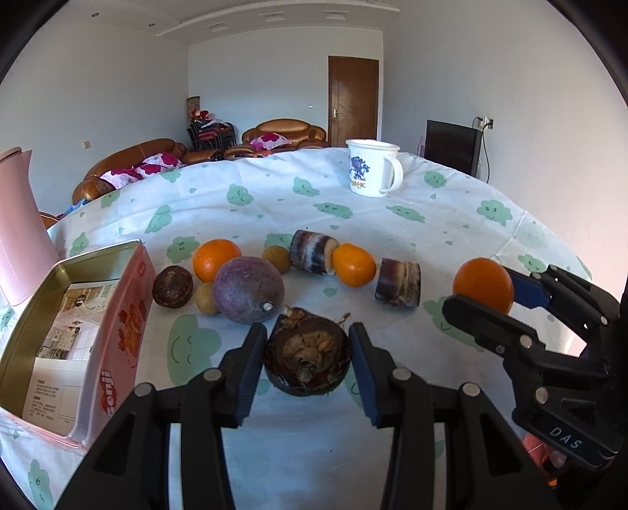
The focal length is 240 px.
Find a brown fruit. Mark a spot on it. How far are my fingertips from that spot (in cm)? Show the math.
Where the fingertips would meet: at (306, 330), depth ≈ 13.1 cm
Brown fruit: at (308, 359), depth ≈ 9.8 cm
Ahead = object depth − fingertip depth = 9.8 − 13.1 = -3.3 cm
Right of the fingertips ≈ 0.1 cm
Down from the fingertips ≈ 0.4 cm
Distance = √(ahead² + right² + down²) = √((-3.3)² + 0.1² + 0.4²) = 3.3 cm
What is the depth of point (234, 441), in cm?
10.3
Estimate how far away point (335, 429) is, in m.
0.111
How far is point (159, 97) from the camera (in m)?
2.481
